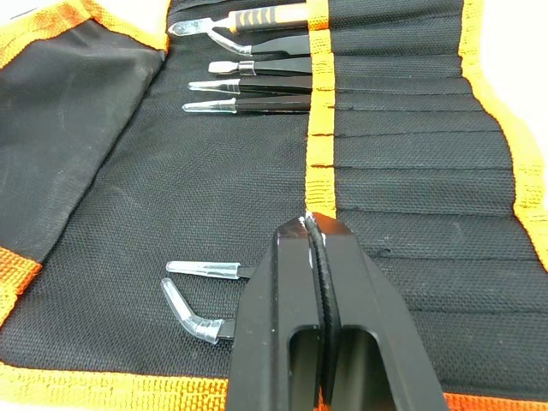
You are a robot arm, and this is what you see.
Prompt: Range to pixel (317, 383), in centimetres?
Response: 6.1 cm

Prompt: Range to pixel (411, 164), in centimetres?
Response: 11.7 cm

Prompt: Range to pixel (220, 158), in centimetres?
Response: 13.5 cm

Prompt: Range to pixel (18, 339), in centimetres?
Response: 9.7 cm

